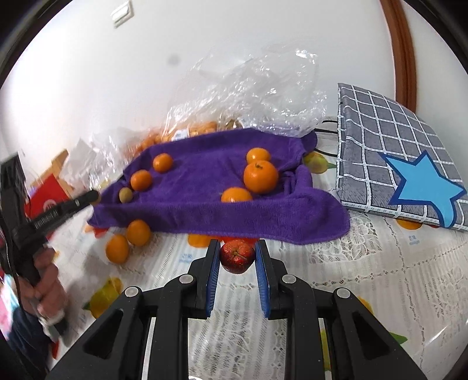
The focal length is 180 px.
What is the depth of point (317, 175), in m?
0.235
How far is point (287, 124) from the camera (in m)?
0.281
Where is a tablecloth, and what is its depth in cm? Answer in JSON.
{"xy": [366, 278], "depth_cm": 11.5}
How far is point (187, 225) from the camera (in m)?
0.197
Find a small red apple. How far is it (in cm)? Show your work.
Position in the image: (237, 256)
Opposite edges: (237, 238), (237, 274)
Apparent span = 274 - 238 = 36 px
Real span ≈ 2.3 cm
Distance from the camera = focal length × real span / apparent span = 180 × 2.3 / 36 = 11.5 cm
